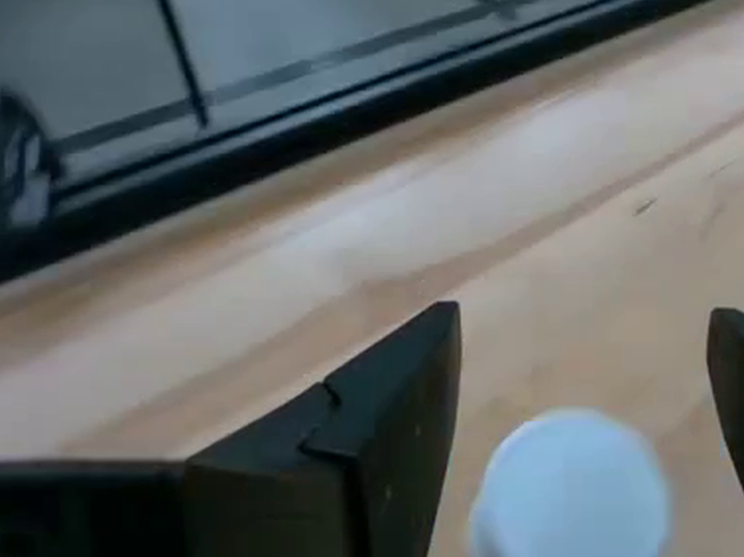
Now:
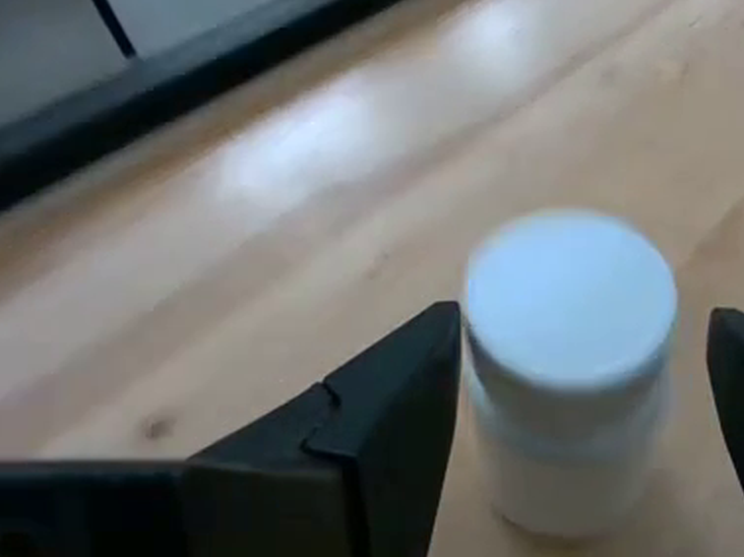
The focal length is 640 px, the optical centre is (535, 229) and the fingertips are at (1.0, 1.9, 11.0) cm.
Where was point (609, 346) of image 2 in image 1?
[607, 554]
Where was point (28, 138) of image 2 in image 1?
[95, 195]
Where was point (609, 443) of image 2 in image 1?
out of view
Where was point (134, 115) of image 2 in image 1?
[194, 184]
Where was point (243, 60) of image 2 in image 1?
[302, 141]
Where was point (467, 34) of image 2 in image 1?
[515, 142]
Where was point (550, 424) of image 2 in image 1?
out of view
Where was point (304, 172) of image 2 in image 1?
[346, 262]
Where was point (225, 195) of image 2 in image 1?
[270, 274]
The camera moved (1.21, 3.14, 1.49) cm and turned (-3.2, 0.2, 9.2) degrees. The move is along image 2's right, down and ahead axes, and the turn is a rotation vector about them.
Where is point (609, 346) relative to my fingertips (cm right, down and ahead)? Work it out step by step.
Same point in image 1: (607, 554)
Lens distortion: small
With the camera's turn undone = (607, 554) rotated by (3.2, -0.2, -9.2) degrees = (650, 495)
Parallax in y = 495 - 346 = 149 px
Pixels from centre = 495 - 229 = 266 px
Depth = (focal length * move down - pixels from centre * move ahead) / parallax = (640 * 3.14 - 266 * 1.49) / 149 = (2009.6 - 396.34) / 149 = 1613.26 / 149 = 10.8 cm
Right of the camera = (x - centre x) * depth / focal length = (609 - 535) * 10.8 / 640 = 1.2 cm
Down from the camera = (y - centre y) * depth / focal length = (346 - 229) * 10.8 / 640 = 2.0 cm
Offset = (right, down, depth) - fingertips = (1.2, 2.0, 10.8) - (1.0, 1.9, 11.0) = (0.2, 0.1, -0.2) cm
If I closed now, would that point be between the fingertips? yes
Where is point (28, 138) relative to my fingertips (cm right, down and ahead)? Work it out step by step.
Same point in image 1: (95, 195)
Lens distortion: small
With the camera's turn undone = (95, 195) rotated by (3.2, -0.2, -9.2) degrees = (88, 230)
Parallax in y = 230 - 138 = 92 px
Pixels from centre = 230 - 229 = 1 px
Depth = (focal length * move down - pixels from centre * move ahead) / parallax = (640 * 3.14 - 1 * 1.49) / 92 = (2009.6 - 1.49) / 92 = 2008.11 / 92 = 21.8 cm
Right of the camera: about -17.5 cm
Down from the camera: about -3.1 cm
Offset = (right, down, depth) - fingertips = (-17.5, -3.1, 21.8) - (1.0, 1.9, 11.0) = (-18.5, -5.0, 10.8) cm
If I closed now, would that point be between the fingertips? no
